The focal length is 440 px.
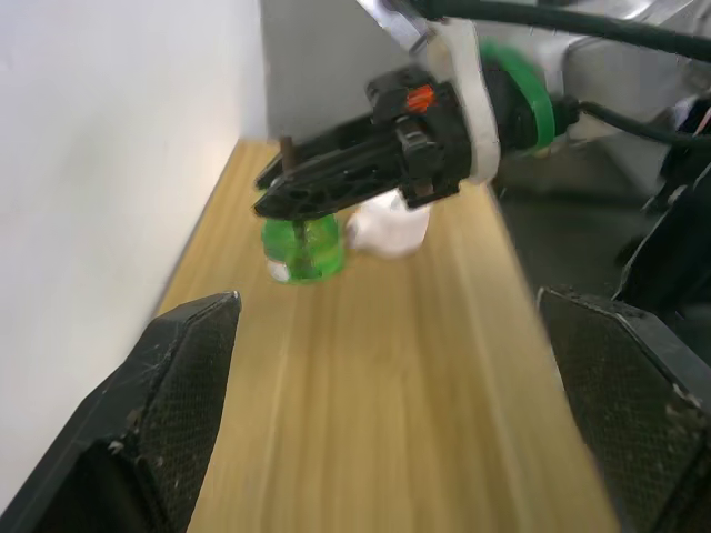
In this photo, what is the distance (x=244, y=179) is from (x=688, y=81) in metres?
0.386

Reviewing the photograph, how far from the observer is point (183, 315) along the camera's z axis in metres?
0.080

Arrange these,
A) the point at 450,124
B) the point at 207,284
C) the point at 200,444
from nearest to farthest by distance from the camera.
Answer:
the point at 200,444, the point at 450,124, the point at 207,284

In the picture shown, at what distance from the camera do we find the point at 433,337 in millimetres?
328

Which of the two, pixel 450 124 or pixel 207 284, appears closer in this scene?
pixel 450 124

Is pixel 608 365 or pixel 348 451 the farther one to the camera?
pixel 348 451

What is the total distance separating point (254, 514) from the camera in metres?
0.229

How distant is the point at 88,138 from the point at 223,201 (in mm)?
201

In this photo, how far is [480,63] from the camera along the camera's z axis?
18.3 centimetres

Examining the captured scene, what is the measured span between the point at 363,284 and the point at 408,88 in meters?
0.203

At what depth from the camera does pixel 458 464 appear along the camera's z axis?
0.256 m

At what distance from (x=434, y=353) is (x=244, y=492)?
0.153 meters

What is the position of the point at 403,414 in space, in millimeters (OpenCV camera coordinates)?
(31, 94, 277)

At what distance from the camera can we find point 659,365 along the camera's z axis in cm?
6.5

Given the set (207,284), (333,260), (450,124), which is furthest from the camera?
(207,284)

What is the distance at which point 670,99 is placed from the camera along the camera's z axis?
213 mm

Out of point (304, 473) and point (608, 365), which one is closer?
point (608, 365)

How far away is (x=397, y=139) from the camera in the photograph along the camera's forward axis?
7.35 inches

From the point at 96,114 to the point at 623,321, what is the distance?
274 millimetres

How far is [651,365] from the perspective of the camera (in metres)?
0.066

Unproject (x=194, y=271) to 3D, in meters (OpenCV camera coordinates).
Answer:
(-0.131, 0.005, 0.361)

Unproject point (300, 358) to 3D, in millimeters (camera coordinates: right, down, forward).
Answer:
(-37, 64, 304)

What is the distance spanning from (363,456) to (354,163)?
0.168m
